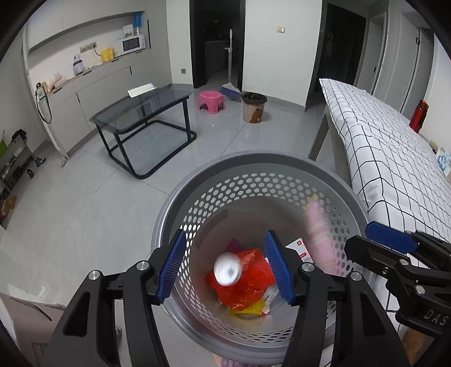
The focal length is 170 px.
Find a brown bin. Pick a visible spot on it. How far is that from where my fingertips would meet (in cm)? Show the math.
Where the fingertips would meet: pixel (225, 233), depth ≈ 13.1 cm
Brown bin: pixel (254, 107), depth ≈ 154.5 cm
Ahead = object depth − fingertip depth = 154.5 − 13.1 = 141.4 cm
Right of the fingertips ≈ 27.5 cm
Down from the fingertips ≈ -82.4 cm
Distance = √(ahead² + right² + down²) = √(141.4² + 27.5² + (-82.4)²) = 166.0 cm
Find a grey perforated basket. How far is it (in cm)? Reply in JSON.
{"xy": [254, 161], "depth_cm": 25.4}
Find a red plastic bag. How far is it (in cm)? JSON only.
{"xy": [251, 279], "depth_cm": 24.3}
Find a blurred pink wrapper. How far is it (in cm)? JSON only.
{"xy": [317, 226], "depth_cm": 26.3}
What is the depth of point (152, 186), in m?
1.151
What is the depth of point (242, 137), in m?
1.528
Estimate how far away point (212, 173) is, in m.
0.238
